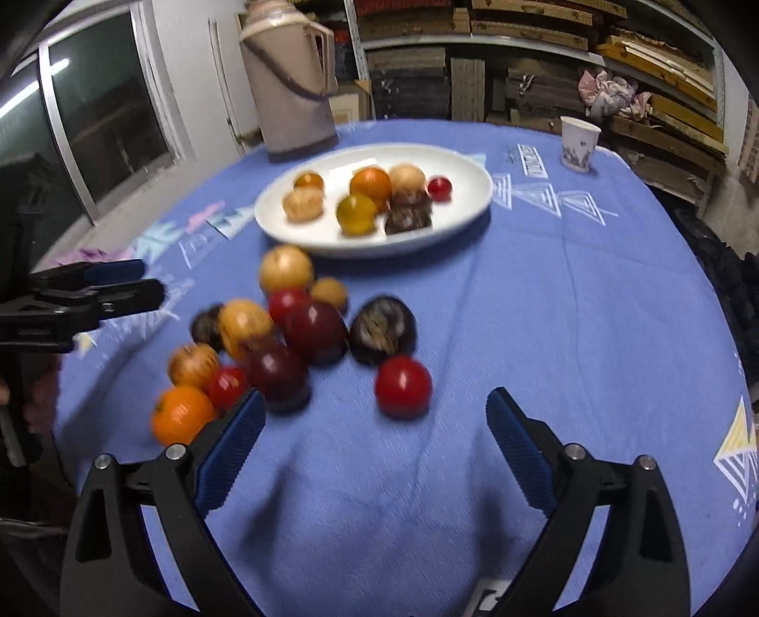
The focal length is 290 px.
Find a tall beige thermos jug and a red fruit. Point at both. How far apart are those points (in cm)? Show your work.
Tall beige thermos jug: at (294, 81), depth ≈ 37.7 cm
Red fruit: at (403, 387), depth ≈ 14.3 cm
Offset in the image plane ≈ 46.9 cm
Depth offset = 37.7 − 14.3 = 23.4 cm
Total distance = √(offset in the image plane² + depth offset²) = √(46.9² + 23.4²) = 52.4 cm
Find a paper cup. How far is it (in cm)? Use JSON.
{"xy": [579, 143], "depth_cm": 31.7}
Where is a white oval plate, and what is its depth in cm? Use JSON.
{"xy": [465, 200], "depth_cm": 28.4}
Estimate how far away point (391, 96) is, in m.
1.17
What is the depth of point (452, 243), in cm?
25.3
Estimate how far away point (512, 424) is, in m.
0.09
